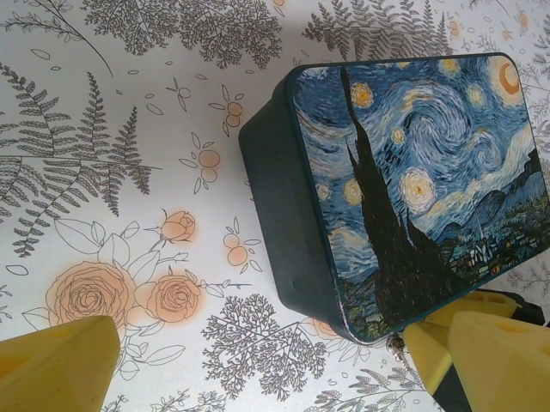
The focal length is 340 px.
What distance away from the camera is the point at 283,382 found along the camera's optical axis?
208 millimetres

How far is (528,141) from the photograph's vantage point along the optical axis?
212 mm

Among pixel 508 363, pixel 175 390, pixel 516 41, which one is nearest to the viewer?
pixel 508 363

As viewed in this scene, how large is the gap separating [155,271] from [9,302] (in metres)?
0.066

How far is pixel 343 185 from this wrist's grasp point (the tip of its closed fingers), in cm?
7.7

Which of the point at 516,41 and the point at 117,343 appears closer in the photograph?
the point at 117,343

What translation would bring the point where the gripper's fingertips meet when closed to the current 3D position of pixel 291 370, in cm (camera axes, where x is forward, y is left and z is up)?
(11.7, -0.7, -6.9)

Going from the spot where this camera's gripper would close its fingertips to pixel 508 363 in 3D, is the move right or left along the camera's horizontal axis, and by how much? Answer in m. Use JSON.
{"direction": "right", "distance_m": 0.048}

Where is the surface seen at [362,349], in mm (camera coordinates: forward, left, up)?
(234, -59, -101)

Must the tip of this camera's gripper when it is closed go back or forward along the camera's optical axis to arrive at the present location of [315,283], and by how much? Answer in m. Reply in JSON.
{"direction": "forward", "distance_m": 0.062}

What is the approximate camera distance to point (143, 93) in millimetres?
191

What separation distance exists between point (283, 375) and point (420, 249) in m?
0.116

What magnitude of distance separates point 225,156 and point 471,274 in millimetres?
154

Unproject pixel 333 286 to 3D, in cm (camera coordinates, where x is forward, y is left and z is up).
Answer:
(14.4, -2.4, -3.4)

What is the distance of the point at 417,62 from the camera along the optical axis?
176 millimetres

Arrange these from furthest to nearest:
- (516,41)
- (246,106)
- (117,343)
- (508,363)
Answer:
(516,41) > (246,106) > (117,343) > (508,363)

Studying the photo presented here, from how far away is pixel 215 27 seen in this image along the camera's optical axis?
8.36 inches

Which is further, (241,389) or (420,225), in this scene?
(241,389)

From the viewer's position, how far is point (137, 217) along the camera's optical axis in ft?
0.600

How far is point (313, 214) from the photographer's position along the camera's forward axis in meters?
0.147

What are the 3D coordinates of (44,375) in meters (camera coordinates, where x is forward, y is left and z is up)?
(0.066, 0.047, -0.034)

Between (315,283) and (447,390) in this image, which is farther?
(447,390)

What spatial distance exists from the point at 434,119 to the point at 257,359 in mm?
171

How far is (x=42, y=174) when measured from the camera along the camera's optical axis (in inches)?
6.56

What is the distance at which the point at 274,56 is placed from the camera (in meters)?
0.228

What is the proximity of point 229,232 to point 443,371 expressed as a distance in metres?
0.147

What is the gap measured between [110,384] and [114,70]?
168 mm
